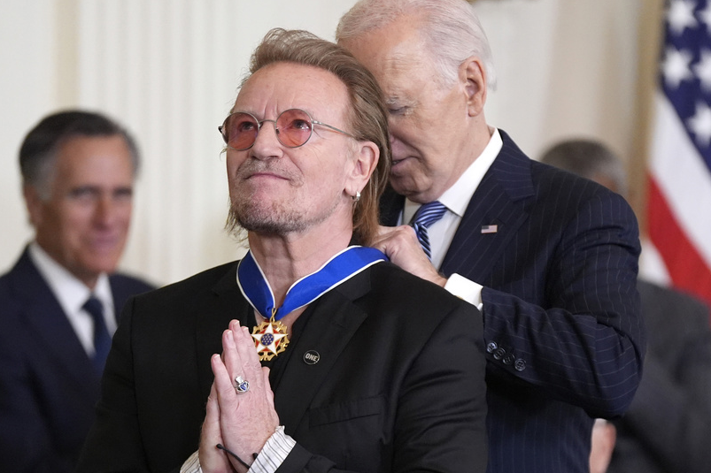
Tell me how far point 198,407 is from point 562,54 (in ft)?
26.7

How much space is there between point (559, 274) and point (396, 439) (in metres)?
0.79

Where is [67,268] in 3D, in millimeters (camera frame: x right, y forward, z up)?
(-999, 7780, -111)

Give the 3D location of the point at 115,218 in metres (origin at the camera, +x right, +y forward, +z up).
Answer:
(-0.85, 7.95, 0.06)

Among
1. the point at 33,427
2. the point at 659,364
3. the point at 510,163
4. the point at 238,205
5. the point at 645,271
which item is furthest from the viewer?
the point at 645,271

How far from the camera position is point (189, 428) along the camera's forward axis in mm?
4184

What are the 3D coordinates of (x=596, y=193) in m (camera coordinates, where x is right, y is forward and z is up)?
(0.51, 4.76, 0.09)

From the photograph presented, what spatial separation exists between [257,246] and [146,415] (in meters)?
0.40

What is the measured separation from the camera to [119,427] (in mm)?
4290

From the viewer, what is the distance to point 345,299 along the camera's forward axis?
4.27 m

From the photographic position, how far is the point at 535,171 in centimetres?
505

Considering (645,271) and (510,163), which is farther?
(645,271)

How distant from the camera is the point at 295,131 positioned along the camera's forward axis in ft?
13.8

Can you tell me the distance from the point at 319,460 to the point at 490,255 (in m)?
1.12

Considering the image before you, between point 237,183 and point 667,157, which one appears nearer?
point 237,183

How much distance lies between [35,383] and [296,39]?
2.86m

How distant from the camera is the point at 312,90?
4.26m

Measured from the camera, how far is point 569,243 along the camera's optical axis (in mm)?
4622

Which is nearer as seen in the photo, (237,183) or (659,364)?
(237,183)

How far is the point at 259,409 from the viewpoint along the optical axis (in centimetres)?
376

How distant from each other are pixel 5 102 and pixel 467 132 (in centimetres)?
438

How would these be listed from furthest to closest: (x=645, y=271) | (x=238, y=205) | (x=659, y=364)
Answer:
(x=645, y=271) → (x=659, y=364) → (x=238, y=205)

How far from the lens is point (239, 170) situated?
4.21 m
